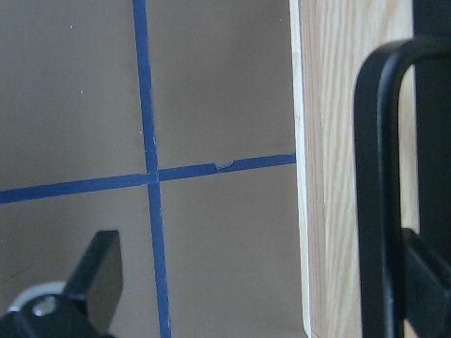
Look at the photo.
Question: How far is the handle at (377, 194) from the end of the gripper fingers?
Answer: About 0.050 metres.

